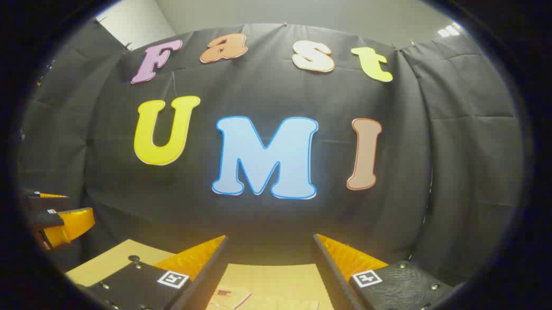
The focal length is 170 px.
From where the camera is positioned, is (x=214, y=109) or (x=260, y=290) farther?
(x=214, y=109)

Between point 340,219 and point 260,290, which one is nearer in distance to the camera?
point 260,290

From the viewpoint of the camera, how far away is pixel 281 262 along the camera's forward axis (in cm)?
55.5

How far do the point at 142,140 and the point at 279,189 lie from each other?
1.920ft

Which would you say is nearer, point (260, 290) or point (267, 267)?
point (260, 290)

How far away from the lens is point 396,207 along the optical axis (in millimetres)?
579

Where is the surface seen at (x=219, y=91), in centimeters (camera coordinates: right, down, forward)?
(-21.8, -28.1, 59.3)

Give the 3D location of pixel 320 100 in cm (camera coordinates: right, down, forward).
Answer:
(17.3, -24.5, 62.1)

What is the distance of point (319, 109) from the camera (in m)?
0.614

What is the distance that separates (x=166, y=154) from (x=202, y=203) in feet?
0.808

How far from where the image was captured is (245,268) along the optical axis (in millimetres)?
515

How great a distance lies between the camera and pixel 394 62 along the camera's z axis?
68.3 centimetres

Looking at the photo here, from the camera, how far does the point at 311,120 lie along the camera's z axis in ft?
1.951

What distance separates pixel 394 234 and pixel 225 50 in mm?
1242

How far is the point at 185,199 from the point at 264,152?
349 millimetres

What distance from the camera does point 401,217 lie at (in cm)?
56.9

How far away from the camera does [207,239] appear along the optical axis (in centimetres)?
53.5

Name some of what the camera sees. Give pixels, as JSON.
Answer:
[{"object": "table", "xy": [112, 263]}]
